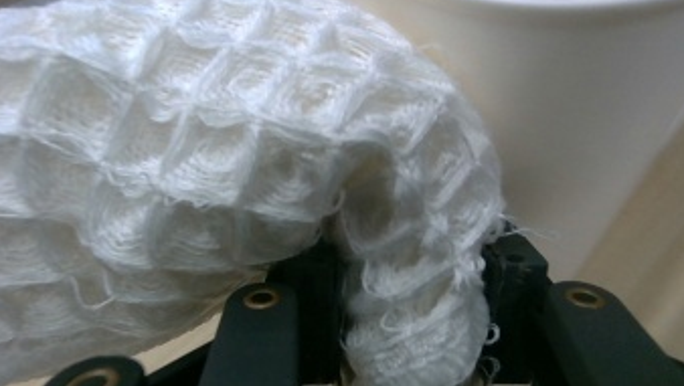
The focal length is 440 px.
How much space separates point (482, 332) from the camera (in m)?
0.074

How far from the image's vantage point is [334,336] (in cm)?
7.6

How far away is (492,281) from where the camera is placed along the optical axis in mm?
77

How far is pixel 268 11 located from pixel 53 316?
63 millimetres

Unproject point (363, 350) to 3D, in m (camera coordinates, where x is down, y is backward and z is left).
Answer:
(0.026, -0.072, -0.004)

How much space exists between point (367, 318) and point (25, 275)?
5.5cm

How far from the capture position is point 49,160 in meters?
0.067

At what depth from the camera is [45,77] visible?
0.066 m

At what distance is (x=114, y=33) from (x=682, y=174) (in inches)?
9.71

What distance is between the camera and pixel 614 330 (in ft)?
0.205

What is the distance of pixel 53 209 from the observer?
0.224 ft

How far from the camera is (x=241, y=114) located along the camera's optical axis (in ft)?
0.212

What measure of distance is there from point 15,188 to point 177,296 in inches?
1.13

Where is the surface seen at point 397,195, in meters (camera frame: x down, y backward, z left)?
(0.000, -0.069, -0.009)

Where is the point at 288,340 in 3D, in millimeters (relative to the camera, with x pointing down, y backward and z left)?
(21, -62, 8)

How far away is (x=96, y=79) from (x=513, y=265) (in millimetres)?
73

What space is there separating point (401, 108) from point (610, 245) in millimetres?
172

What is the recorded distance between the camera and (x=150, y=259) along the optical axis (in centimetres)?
6.9
